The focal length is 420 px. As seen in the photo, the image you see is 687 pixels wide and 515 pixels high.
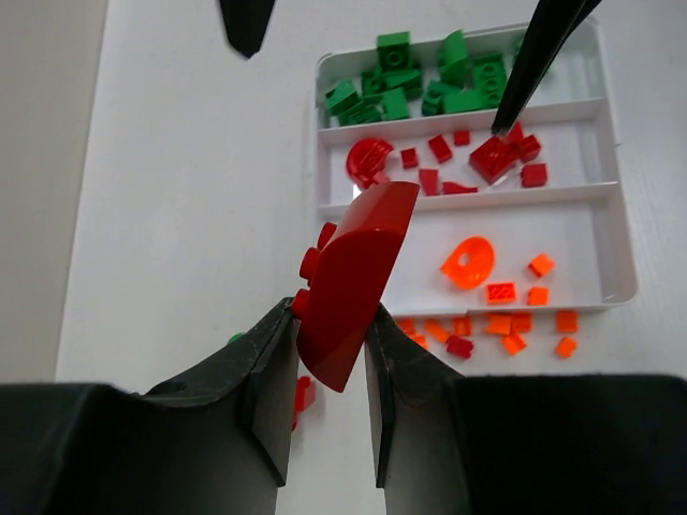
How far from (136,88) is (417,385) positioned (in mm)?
600

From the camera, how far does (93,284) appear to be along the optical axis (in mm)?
484

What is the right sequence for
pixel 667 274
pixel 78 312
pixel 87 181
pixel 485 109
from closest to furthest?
1. pixel 667 274
2. pixel 485 109
3. pixel 78 312
4. pixel 87 181

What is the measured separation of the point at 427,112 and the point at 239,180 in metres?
0.216

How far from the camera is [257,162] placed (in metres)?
0.471

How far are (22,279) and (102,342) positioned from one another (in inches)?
4.07

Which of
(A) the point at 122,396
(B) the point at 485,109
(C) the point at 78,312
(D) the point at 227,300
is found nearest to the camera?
(A) the point at 122,396

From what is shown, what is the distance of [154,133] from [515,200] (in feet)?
1.402

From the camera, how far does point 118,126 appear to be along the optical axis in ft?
1.746

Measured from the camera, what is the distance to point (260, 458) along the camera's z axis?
0.269 ft

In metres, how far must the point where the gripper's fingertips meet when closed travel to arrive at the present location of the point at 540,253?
0.287

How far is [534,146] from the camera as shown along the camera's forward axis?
14.89 inches

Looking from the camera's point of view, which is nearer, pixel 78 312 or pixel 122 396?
pixel 122 396

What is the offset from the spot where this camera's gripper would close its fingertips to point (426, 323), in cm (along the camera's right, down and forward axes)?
(7.9, 3.9, 23.4)

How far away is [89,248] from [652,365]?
587 millimetres

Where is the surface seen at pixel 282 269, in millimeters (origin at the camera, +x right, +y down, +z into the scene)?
(-66, 7, 434)

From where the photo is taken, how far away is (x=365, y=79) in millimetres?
441

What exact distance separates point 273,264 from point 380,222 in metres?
0.339

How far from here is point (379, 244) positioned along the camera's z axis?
110 millimetres

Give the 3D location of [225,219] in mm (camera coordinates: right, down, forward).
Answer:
(-133, -49, 464)

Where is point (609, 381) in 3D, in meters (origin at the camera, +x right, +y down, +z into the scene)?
(0.021, 0.010, 0.034)

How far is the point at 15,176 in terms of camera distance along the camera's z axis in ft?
1.437

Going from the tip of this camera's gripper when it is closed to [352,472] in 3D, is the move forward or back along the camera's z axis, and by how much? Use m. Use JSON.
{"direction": "forward", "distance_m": 0.224}

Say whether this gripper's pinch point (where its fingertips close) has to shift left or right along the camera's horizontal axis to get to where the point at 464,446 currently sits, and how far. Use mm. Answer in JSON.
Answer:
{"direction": "right", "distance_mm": 16}

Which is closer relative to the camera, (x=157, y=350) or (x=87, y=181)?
(x=157, y=350)

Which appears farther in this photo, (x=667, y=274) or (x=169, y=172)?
(x=169, y=172)

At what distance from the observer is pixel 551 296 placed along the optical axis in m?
0.365
